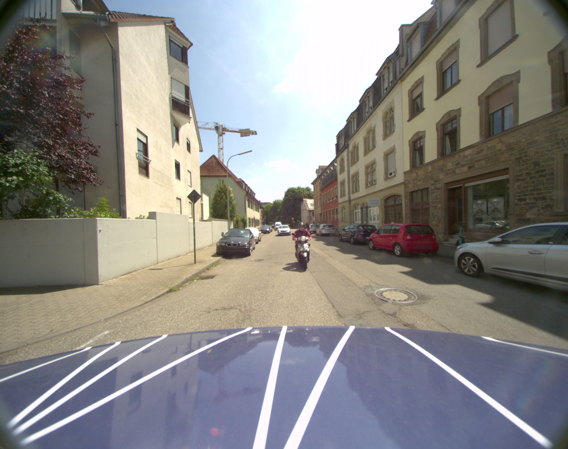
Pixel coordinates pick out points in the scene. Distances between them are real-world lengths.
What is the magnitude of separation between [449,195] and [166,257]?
1439 centimetres

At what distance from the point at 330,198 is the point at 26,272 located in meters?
33.4

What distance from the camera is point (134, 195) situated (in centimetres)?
921

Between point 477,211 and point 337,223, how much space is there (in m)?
21.4

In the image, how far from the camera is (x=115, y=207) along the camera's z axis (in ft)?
27.6

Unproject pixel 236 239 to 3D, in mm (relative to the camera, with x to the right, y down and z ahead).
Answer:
(-2566, 661, 10569)

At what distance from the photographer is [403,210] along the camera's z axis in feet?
46.6

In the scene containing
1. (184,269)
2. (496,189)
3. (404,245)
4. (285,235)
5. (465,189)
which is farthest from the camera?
(285,235)

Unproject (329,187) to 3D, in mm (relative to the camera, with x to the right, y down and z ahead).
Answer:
(7751, -6786, 34740)

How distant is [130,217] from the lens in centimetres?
891

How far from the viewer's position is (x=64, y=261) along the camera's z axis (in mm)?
4918

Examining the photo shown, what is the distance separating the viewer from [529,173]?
712 centimetres

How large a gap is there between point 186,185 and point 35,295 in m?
12.7

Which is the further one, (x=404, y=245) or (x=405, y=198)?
(x=405, y=198)

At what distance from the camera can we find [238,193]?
3316cm

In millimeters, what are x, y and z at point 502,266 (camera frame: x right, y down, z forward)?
(4926, 909, 4529)

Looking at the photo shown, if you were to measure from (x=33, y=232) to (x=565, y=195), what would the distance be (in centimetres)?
1507

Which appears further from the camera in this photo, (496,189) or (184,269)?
(496,189)

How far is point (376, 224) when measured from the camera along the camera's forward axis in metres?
19.1

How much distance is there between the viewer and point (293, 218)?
208 ft

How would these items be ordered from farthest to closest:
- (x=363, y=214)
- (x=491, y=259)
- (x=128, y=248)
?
1. (x=363, y=214)
2. (x=128, y=248)
3. (x=491, y=259)

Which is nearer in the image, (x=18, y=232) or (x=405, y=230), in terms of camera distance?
(x=18, y=232)

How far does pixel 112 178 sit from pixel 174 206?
5372 mm
